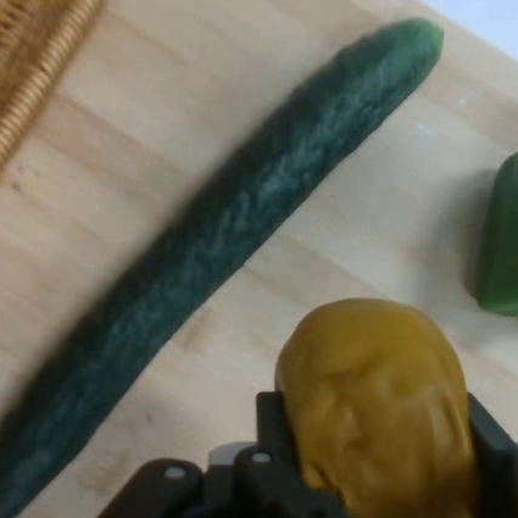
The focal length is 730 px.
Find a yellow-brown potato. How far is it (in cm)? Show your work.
Position in the image: (369, 377)
Edge pixels: (294, 436), (467, 414)
Size in the image = √((467 − 294)² + (436 − 414)²) = 174 px
Real size ≈ 3.6 cm
Depth = focal length × real size ÷ size in the image = 730 × 3.6 ÷ 174 = 15.1 cm
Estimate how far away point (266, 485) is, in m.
0.12
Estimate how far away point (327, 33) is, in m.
0.36
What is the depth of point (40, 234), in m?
0.33
